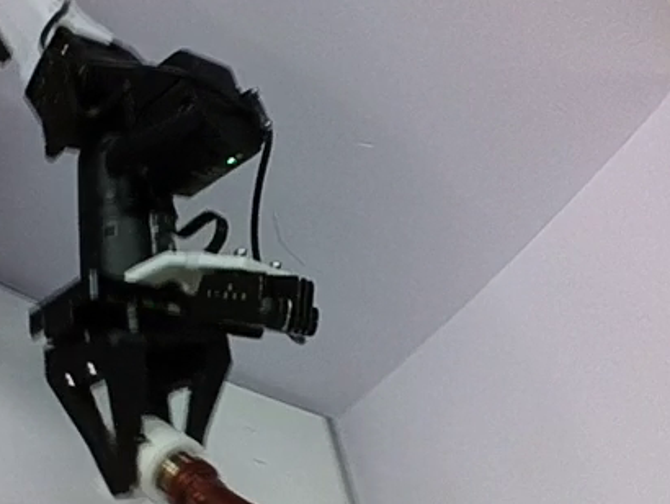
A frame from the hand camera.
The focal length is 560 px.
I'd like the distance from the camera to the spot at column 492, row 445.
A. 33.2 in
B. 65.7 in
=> A
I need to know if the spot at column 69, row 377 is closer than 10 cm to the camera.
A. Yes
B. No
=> B
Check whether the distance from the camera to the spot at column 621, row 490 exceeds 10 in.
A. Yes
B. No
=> A
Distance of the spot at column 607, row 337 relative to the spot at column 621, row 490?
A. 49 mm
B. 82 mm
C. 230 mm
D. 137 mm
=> C
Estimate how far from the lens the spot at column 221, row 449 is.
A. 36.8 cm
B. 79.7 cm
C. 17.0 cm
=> B
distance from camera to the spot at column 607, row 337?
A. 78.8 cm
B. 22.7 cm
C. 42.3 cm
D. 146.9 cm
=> A
